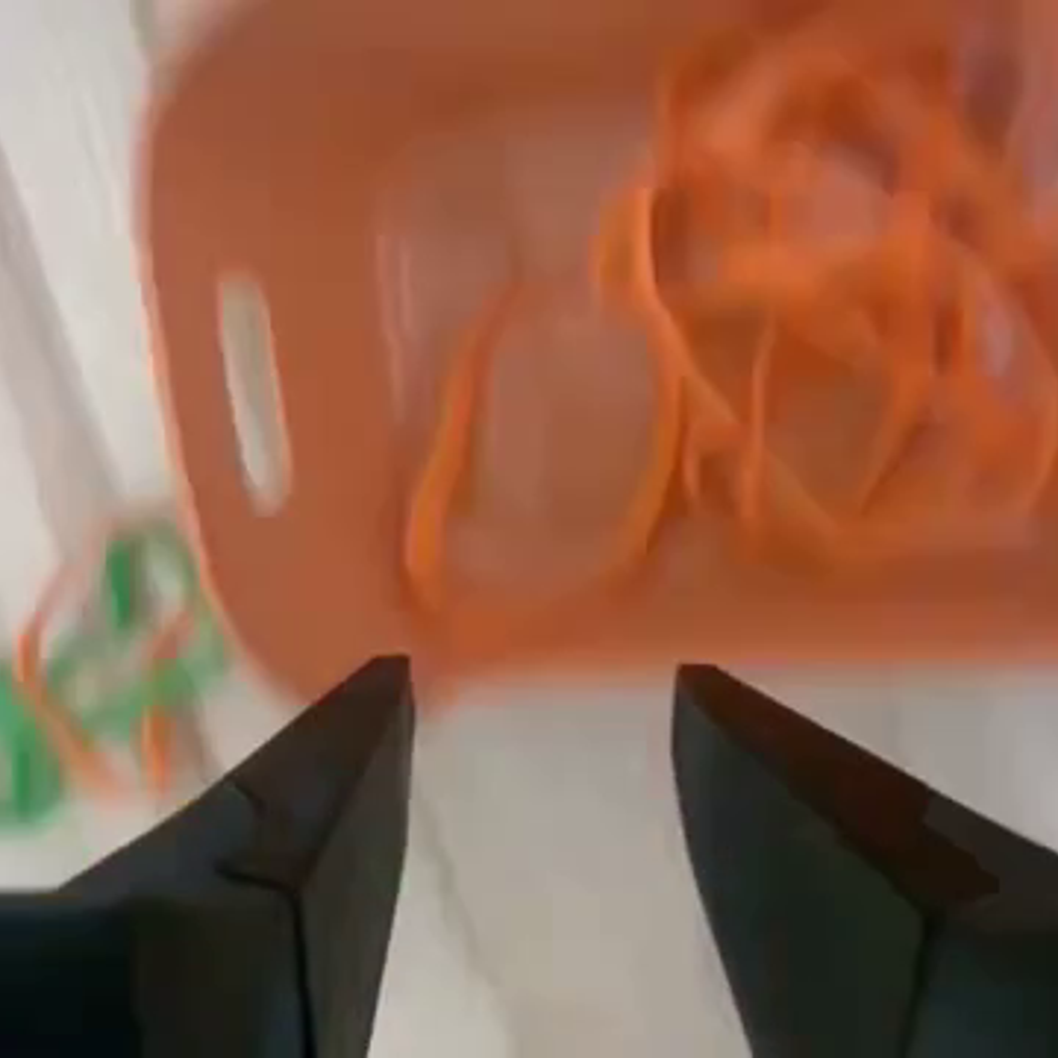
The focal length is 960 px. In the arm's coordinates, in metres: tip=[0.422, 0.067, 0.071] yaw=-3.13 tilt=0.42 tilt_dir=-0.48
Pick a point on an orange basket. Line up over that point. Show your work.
Orange basket: at (395, 142)
Spot straight below the gripper: (654, 582)
Offset right in the picture ≈ -0.047 m
Offset up in the picture ≈ 0.076 m
Picture right, in the arm's axes = (cos(yaw), sin(yaw)) = (cos(-3.13), sin(-3.13)) = (-1.000, -0.012)
Picture up, in the arm's axes = (-sin(yaw), cos(yaw)) = (0.012, -1.000)
Move = offset right * picture right + offset up * picture up = -0.047 * (-1.000, -0.012) + 0.076 * (0.012, -1.000) = (0.048, -0.075) m
Goal = tip + move = (0.422, 0.067) + (0.048, -0.075) = (0.470, -0.008) m
Distance to move = sqrt(0.048^2 + (-0.075)^2) = 0.089 m
Lined up before moving (within 0.02 m)? 0.089 >= 0.02, so no
